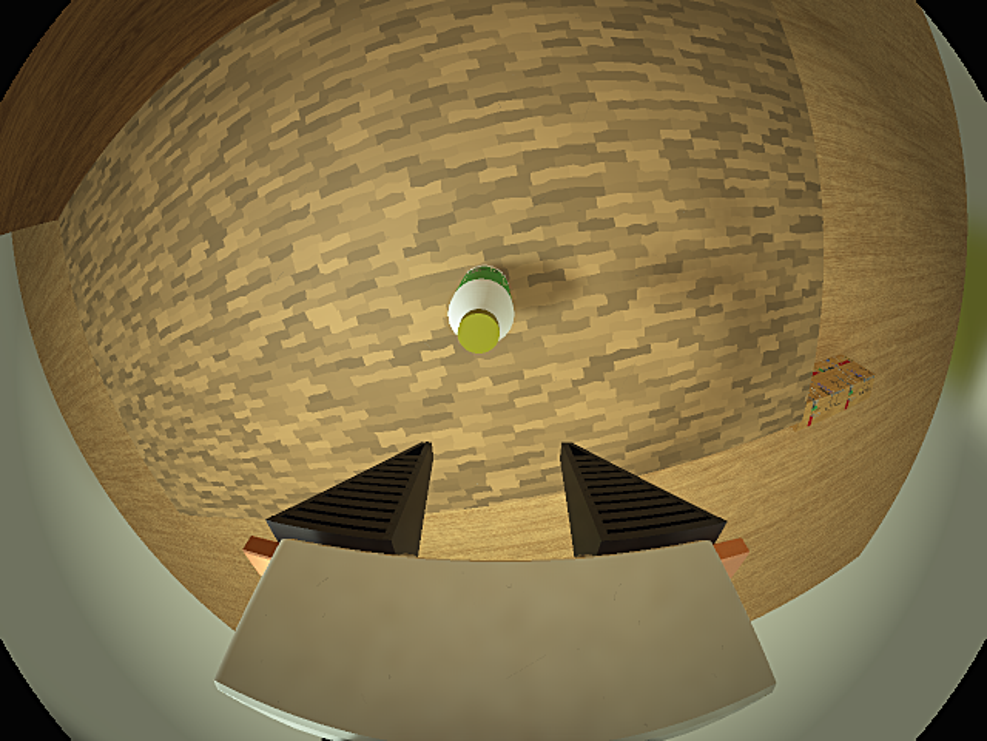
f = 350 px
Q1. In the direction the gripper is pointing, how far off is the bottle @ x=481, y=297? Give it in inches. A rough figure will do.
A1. 7 inches

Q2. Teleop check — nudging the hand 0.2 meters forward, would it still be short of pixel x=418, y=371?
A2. yes

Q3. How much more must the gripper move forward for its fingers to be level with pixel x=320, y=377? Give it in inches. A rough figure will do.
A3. 12 inches

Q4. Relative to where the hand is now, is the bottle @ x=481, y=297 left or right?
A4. left

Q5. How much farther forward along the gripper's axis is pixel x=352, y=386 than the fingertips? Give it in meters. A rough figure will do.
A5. 0.31 meters

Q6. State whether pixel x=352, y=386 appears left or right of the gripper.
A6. left

